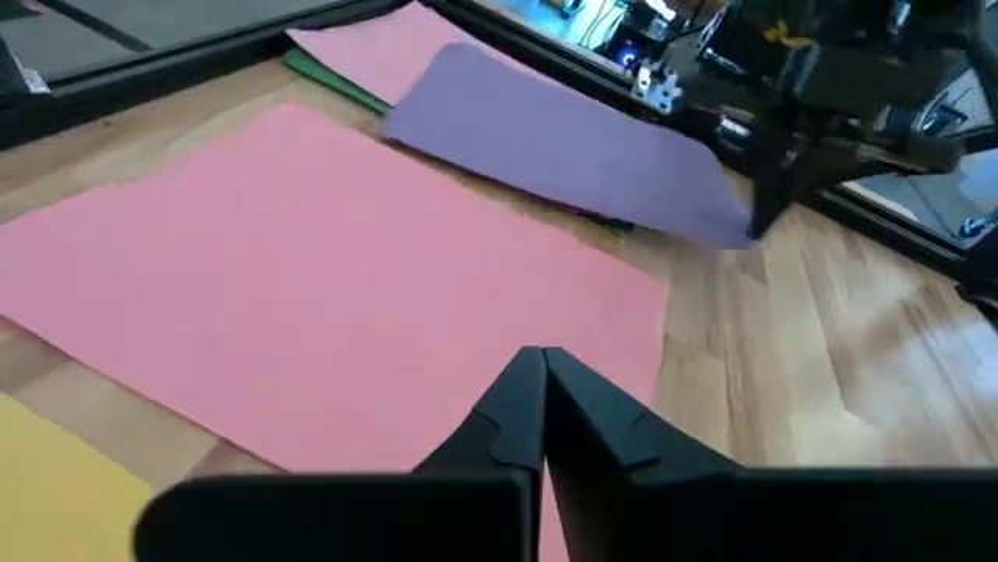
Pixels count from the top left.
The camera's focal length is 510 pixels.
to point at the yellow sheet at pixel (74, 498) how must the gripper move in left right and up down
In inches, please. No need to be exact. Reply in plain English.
Translate 6in to the left and 3in down.
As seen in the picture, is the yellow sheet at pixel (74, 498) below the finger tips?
Yes.
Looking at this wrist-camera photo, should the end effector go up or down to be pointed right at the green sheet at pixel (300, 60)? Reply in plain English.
Up, in the camera frame.
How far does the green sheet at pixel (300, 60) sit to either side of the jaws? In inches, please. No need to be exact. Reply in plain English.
It comes to 7in to the left.
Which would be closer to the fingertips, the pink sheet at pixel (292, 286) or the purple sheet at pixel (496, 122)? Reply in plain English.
The nearer one: the pink sheet.
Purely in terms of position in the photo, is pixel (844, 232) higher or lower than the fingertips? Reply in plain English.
In the photo, pixel (844, 232) appears higher than the fingertips.
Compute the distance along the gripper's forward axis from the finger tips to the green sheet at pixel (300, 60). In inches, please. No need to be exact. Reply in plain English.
About 14in along the axis.
